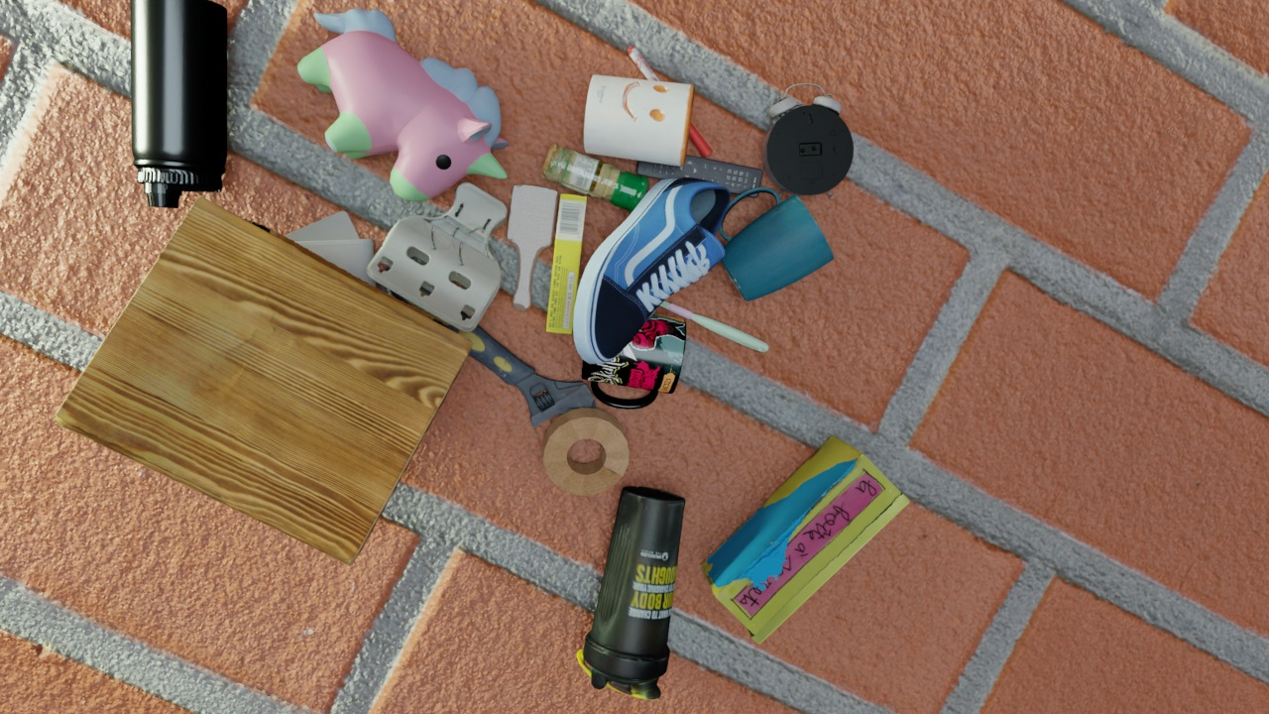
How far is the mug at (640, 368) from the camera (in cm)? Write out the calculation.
Opposite edges: (590, 389), (686, 324)
Actual span parallel to the image plane ≈ 12.5 cm
Apparent span = √((686 − 590)² + (389 − 324)²) = 116 px
Focal length ≈ 910 px
Depth = focal length × actual span / apparent span = 910 × 12.5 / 116 = 98.1 cm
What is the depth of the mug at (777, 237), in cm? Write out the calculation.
Opposite edges: (740, 193), (792, 283)
Actual span parallel to the image plane ≈ 11.1 cm
Apparent span = √((792 − 740)² + (283 − 193)²) = 104 px
Depth = focal length × actual span / apparent span = 910 × 11.1 / 104 = 97.1 cm
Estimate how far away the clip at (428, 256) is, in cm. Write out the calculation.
Opposite edges: (484, 190), (414, 306)
Actual span parallel to the image plane ≈ 14.3 cm
Apparent span = √((484 − 414)² + (306 − 190)²) = 135 px
Depth = focal length × actual span / apparent span = 910 × 14.3 / 135 = 96.4 cm
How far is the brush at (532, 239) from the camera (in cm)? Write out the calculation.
Opposite edges: (536, 186), (519, 309)
Actual span parallel to the image plane ≈ 13.5 cm
Apparent span = √((536 − 519)² + (309 − 186)²) = 124 px
Depth = focal length × actual span / apparent span = 910 × 13.5 / 124 = 99.1 cm
